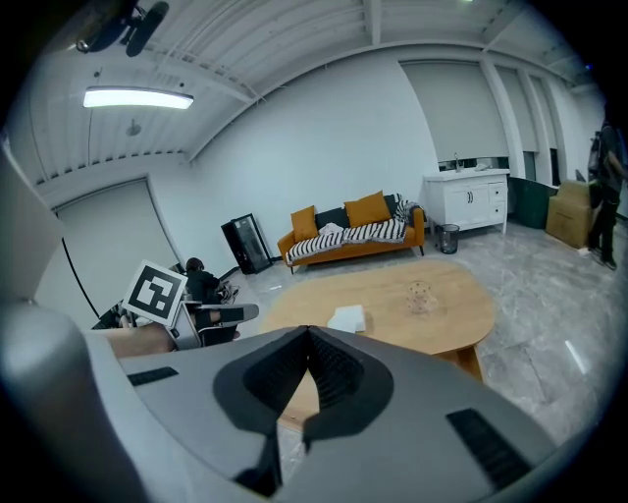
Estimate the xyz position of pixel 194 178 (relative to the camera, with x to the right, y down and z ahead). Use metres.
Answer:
(-2.407, -1.599, 2.445)

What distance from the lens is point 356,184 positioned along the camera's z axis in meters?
1.846

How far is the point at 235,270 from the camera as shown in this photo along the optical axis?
323.0 cm

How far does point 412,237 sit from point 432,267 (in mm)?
868

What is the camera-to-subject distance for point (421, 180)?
1548 mm

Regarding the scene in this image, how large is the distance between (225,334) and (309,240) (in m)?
1.788

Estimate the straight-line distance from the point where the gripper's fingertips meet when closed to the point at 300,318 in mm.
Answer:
561

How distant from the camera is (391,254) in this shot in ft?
5.519

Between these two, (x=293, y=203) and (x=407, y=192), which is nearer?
(x=407, y=192)

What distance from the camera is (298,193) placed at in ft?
7.009

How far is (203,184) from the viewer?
2549 millimetres

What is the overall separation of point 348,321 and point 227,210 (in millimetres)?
3013

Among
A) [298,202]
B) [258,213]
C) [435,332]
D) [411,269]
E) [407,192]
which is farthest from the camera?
[258,213]

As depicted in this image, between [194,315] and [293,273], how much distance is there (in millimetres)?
2013

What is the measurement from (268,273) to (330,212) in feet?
4.723

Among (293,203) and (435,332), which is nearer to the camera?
(435,332)

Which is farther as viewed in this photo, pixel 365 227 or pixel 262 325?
pixel 365 227

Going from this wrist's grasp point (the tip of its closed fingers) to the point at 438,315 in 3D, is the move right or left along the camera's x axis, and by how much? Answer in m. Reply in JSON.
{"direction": "right", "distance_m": 0.431}

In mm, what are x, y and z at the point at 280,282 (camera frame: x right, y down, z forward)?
(-423, 396, 2072)

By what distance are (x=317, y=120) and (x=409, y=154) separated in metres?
1.293

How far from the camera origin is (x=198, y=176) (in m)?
2.498

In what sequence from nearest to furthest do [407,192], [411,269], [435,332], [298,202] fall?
[435,332]
[411,269]
[407,192]
[298,202]

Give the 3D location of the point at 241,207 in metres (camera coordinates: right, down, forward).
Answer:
(-1.250, -0.863, 2.526)

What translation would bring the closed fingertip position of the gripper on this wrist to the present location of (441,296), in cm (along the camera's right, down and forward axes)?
(49.8, 10.2, 33.2)

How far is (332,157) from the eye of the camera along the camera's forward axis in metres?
1.785

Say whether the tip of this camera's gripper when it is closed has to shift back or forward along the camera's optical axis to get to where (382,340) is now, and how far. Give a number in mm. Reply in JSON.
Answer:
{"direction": "forward", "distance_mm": 295}

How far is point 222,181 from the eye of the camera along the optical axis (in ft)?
7.887
